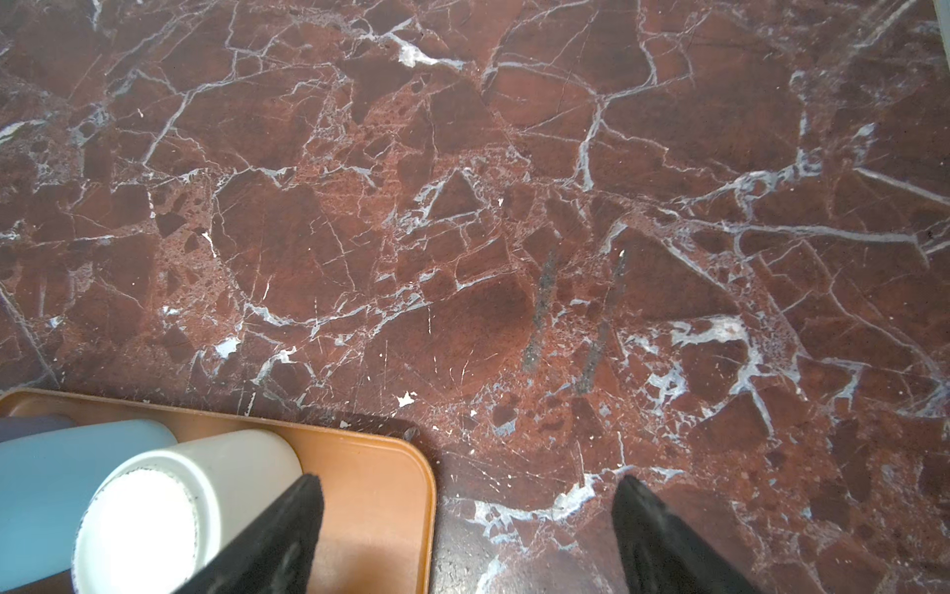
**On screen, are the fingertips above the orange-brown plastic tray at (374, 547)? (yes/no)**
Yes.

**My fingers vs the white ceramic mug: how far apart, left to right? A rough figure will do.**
0.14 meters to the left.

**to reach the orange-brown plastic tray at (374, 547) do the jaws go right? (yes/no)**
No.

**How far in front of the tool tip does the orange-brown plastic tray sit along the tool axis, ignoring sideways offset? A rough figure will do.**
0.07 meters.

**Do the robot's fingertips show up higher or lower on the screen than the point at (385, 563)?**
Higher.

